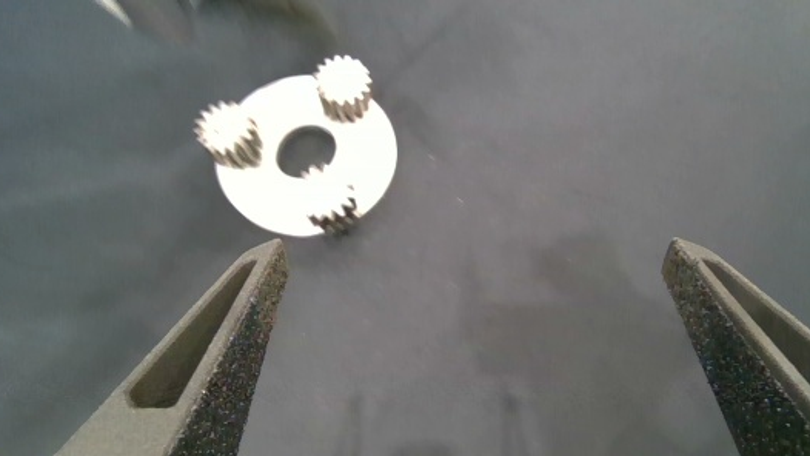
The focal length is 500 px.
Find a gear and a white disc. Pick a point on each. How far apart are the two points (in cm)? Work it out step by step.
Gear: at (228, 137), depth: about 37.1 cm
White disc: at (270, 194), depth: about 38.5 cm
Gap in the image plane: about 4.8 cm
Depth gap = 38.5 - 37.1 = 1.4 cm
Total distance = sqrt(gap in the image plane^2 + depth gap^2) = sqrt(4.8^2 + 1.4^2) = 5.0 cm
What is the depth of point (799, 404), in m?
0.077
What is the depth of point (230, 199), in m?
0.384
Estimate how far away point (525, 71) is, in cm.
42.6
